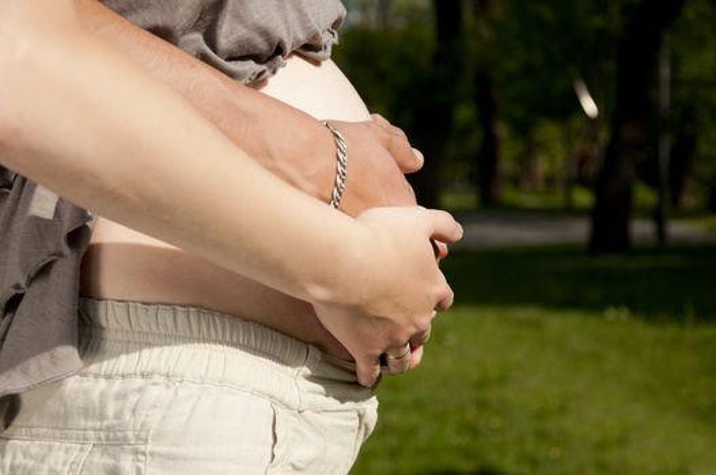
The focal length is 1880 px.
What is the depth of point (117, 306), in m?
1.430
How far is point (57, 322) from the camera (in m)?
1.407
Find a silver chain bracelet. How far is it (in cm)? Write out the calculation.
Location: (338, 166)
Endpoints: (337, 129), (338, 208)
Span in pixels = √((338 - 337)² + (208 - 129)²) = 79 px
Physical span ≈ 6.0 cm
Distance from the camera = focal length · physical span / span in pixels = 1880 · 6.0 / 79 = 142.8 cm
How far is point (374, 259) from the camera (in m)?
1.377
